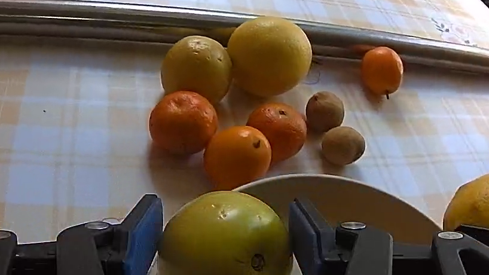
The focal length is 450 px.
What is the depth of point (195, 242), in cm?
12.3
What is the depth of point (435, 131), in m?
0.346
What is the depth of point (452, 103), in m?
0.381
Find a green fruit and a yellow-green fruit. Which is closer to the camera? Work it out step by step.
Green fruit: pixel (226, 258), depth ≈ 11.9 cm
Yellow-green fruit: pixel (197, 68), depth ≈ 27.4 cm
Compare the depths: 11.9 < 27.4
Closer: green fruit
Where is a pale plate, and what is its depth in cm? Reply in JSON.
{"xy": [381, 210], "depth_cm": 24.6}
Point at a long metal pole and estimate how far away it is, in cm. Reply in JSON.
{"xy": [52, 13], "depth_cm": 29.6}
